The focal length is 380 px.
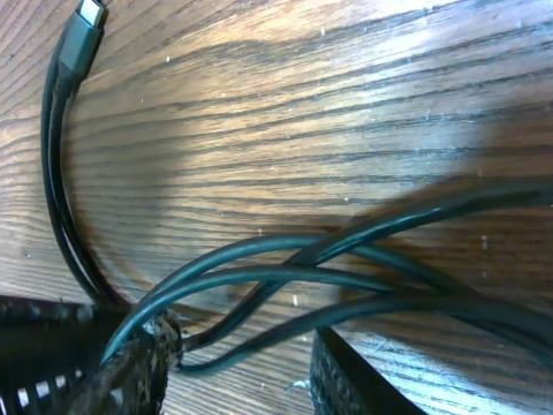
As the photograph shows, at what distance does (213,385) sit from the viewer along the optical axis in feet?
0.471

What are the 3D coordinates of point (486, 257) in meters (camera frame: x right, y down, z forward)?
(0.046, 0.011, 0.086)

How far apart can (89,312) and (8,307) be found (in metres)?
0.021

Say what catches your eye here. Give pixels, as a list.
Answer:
- cables [54, 173]
- plug [88, 17]

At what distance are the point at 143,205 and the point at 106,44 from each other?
0.205 feet

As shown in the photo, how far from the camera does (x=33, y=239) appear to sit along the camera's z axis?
0.199 m

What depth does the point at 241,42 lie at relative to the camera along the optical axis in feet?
0.346

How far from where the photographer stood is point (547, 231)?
79mm

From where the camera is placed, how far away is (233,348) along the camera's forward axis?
132 millimetres

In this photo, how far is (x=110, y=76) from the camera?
137mm

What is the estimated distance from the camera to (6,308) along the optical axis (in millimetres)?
92

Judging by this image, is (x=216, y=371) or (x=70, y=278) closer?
(x=216, y=371)

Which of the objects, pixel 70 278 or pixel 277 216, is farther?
pixel 70 278

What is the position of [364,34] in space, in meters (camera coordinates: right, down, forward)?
(0.020, -0.040, 0.089)

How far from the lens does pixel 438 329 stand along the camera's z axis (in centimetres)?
9.5
